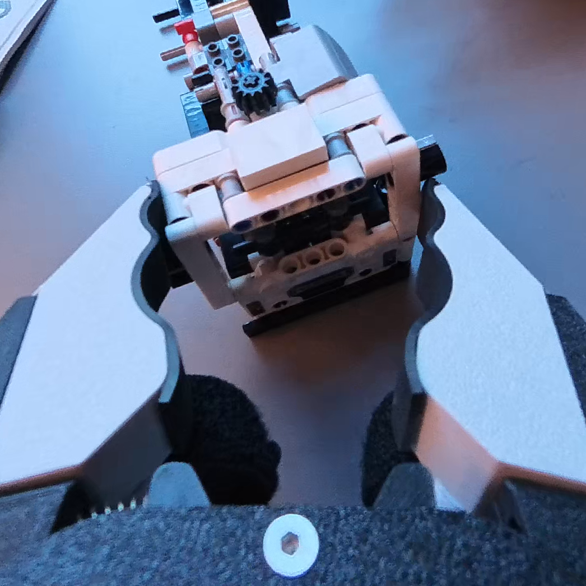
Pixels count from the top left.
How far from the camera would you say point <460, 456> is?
Its depth is about 0.070 meters.
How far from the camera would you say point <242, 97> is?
Its depth is about 0.124 meters.
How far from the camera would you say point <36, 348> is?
Its depth is about 0.081 meters.
